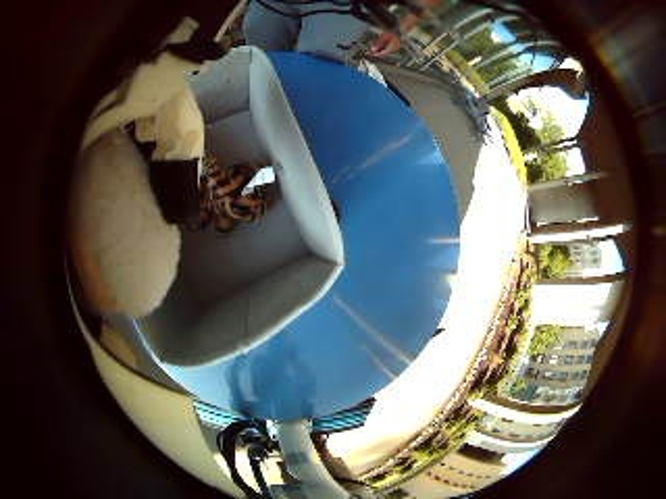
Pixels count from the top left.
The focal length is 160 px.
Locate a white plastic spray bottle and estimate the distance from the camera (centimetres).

I don't see the white plastic spray bottle anywhere in the frame.

Camera distance of the pale grey open container located at (282,281)?

17.8 cm.

Need to know how much deeper the spot at pixel (383,107) is than the small brown striped toy located at (229,196).

24.5 cm.

Check whether the distance from the camera to the spot at pixel (223,132) exceeds 50 cm. Answer yes or no.

No.

How far does the camera sit from the spot at pixel (323,342)?

27.7 cm.

Which is the more distant of the spot at pixel (467,194) and the round blue table located at (406,198)?

The spot at pixel (467,194).

